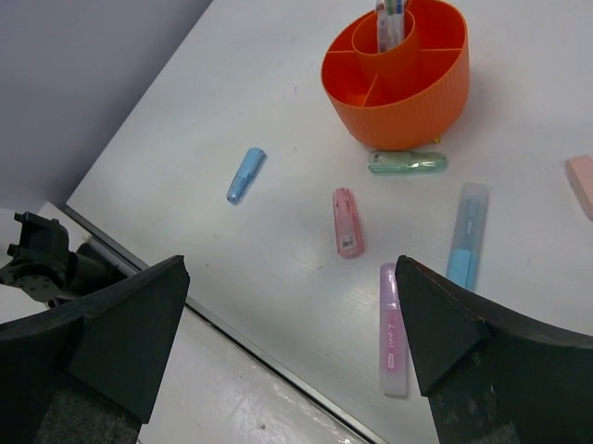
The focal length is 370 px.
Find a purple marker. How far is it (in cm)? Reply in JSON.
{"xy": [393, 329], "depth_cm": 33.0}
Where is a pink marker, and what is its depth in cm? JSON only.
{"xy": [347, 222], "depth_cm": 40.1}
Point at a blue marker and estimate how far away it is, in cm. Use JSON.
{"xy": [246, 175], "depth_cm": 49.7}
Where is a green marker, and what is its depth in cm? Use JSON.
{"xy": [407, 164], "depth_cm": 40.0}
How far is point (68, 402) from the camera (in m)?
0.08
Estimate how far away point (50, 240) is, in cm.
44.1
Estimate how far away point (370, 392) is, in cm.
32.8
